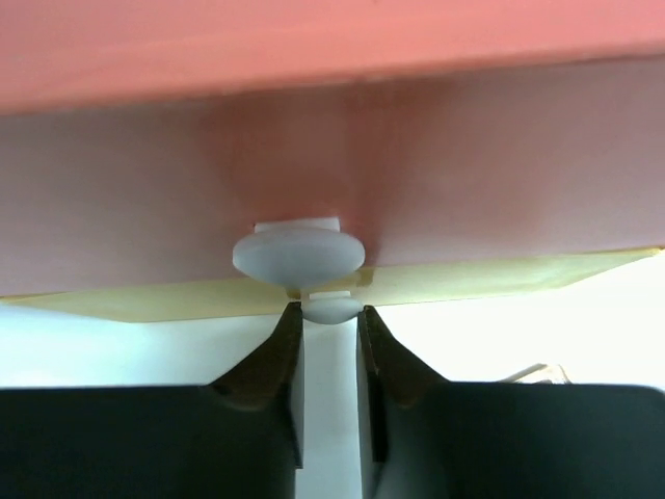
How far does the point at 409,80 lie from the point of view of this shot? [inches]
Roughly 1.8in from the viewpoint.
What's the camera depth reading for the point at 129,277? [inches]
4.0in or so.
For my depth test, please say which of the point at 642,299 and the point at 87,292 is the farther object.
the point at 642,299
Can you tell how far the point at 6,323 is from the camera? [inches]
It's 7.3in away.
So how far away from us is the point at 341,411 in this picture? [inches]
Its depth is about 6.5in.
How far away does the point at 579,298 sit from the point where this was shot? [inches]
About 6.9in.
